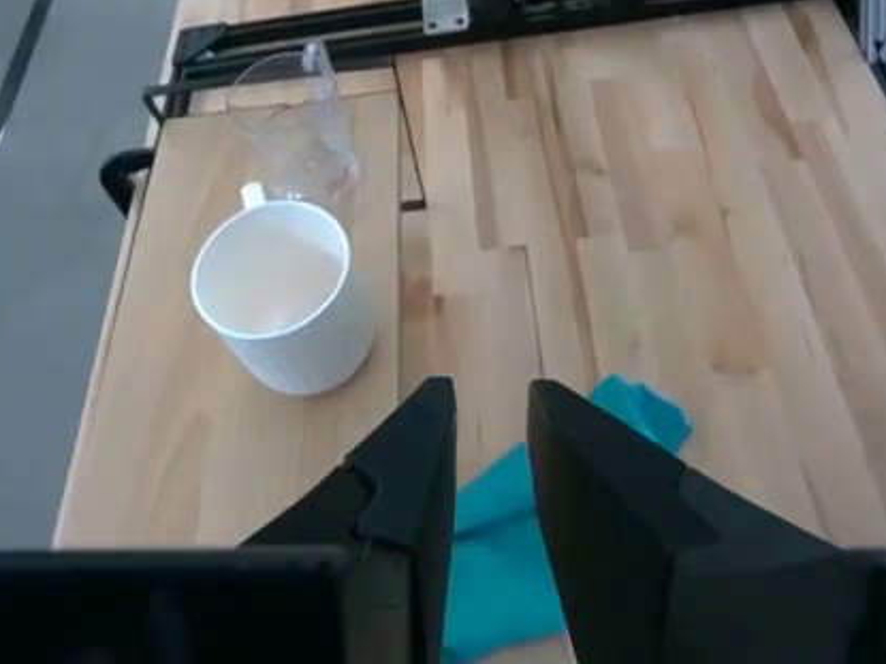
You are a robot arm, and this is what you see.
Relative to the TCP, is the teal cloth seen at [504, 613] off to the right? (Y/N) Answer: Y
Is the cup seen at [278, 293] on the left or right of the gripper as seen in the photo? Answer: Left
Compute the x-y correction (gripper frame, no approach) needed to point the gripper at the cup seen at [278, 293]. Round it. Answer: Left by 10 centimetres, then down by 10 centimetres
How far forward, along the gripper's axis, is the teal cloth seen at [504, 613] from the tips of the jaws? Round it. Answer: 26 centimetres
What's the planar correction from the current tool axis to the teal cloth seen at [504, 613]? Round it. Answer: Right by 4 centimetres, then down by 31 centimetres
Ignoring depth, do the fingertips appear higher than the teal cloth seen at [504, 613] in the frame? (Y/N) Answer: Y
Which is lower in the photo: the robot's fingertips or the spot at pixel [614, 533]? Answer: The spot at pixel [614, 533]
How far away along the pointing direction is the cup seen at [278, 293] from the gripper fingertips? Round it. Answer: 31 centimetres
